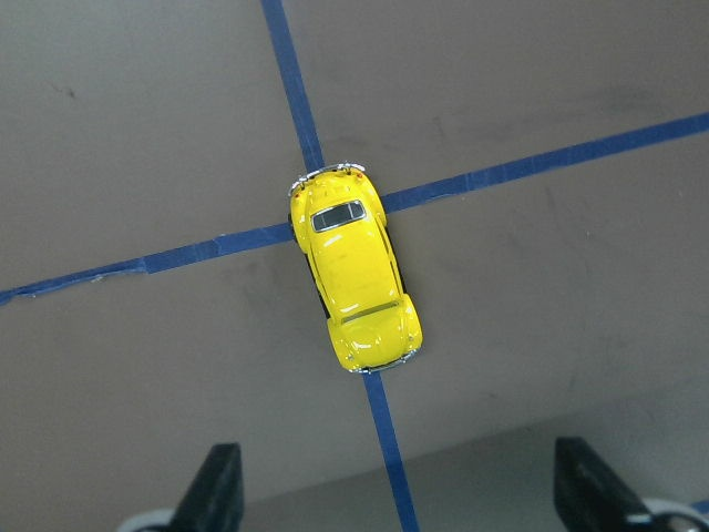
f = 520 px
If I'm looking through this camera, how far away is the point at (88, 121) in inches? Roughly is fine.
=> 10 in
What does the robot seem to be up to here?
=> It seems to be positioned over a toy car, perhaps getting ready to pick it up.
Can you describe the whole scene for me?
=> A shiny yellow toy car sits on a plain grayish-brown surface marked with lines of blue tape. The car covers the spot where two of the lines would meet. Two dark, blurry gripper fingers show at the bottom of the view.
Let me know the depth of the spot at (268, 235). I need it in inches. Roughly is fine.
=> 11 in
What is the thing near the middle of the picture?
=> It is a yellow toy car with a rounded, old-fashioned shape.
